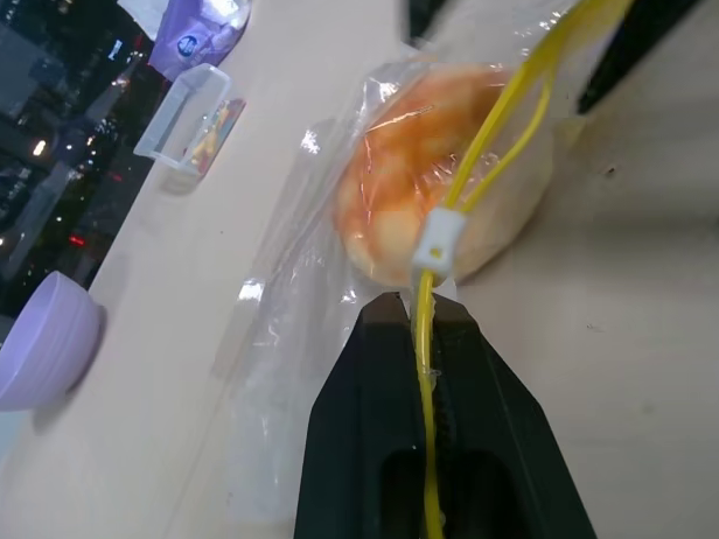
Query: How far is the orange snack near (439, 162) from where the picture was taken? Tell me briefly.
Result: Roughly 15.8 cm from the viewpoint.
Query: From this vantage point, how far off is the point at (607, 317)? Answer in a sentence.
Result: The point at (607, 317) sits about 13.3 cm away.
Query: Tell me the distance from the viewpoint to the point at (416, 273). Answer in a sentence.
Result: The point at (416, 273) sits about 8.1 cm away.
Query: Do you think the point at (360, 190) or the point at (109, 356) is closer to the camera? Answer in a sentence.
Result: I'd say the point at (360, 190).
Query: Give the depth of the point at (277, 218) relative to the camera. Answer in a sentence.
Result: I'd estimate 28.7 cm.
